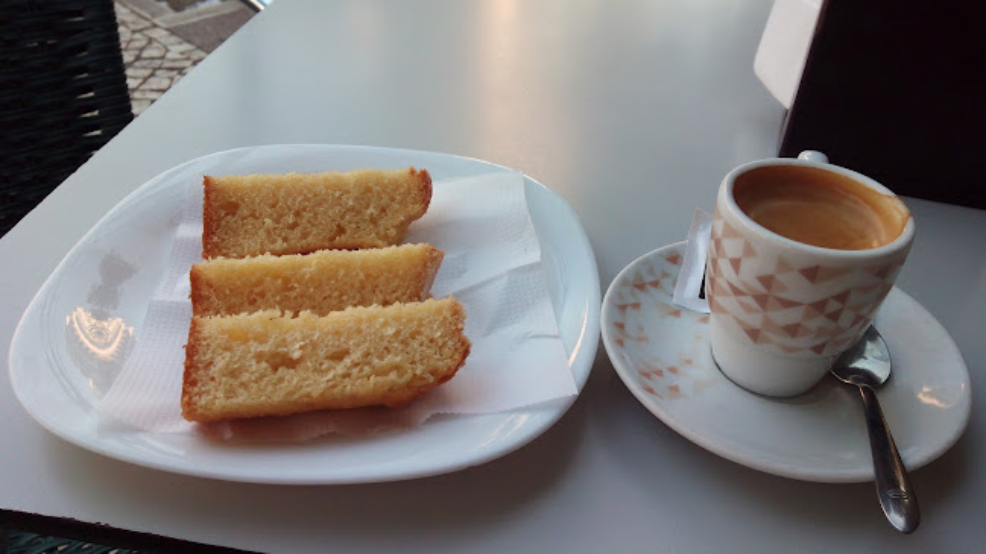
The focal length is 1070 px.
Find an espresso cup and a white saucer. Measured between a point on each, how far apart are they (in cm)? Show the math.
Espresso cup: at (799, 267), depth: about 30.6 cm
White saucer: at (793, 422), depth: about 32.7 cm
Gap in the image plane: about 4.8 cm
Depth gap = 32.7 - 30.6 = 2.1 cm
Straight-line distance = sqrt(gap in the image plane^2 + depth gap^2) = sqrt(4.8^2 + 2.1^2) = 5.2 cm
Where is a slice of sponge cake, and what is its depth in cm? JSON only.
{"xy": [321, 358], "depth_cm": 33.5}
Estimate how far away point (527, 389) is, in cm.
33.4
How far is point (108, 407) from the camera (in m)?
0.33
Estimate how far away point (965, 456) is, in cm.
32.6
